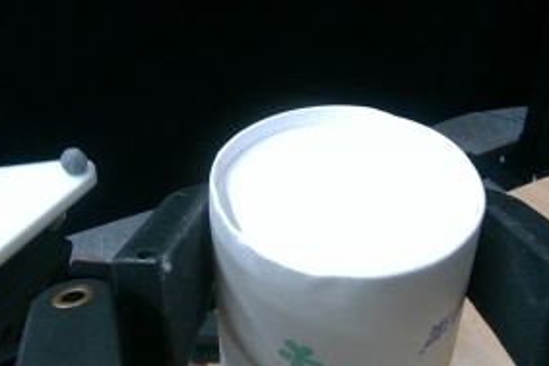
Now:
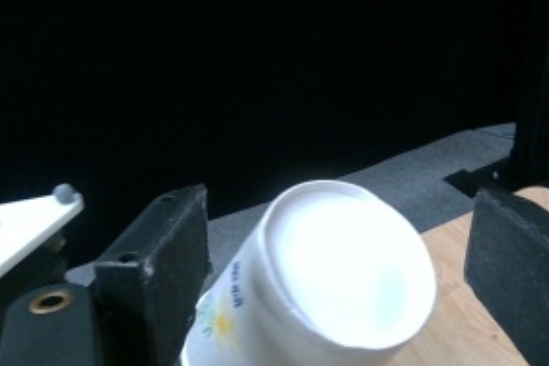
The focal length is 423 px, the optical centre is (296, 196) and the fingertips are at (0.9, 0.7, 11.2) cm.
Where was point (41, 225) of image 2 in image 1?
[44, 202]
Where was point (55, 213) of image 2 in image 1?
[62, 187]
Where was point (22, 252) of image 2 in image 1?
[19, 239]
